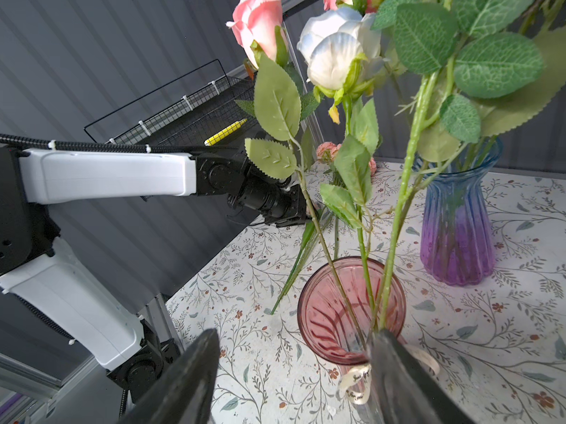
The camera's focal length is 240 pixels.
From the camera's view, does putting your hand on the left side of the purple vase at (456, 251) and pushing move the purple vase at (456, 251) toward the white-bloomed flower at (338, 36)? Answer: no
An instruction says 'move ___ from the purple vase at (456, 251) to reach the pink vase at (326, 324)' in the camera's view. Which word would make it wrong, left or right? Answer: right
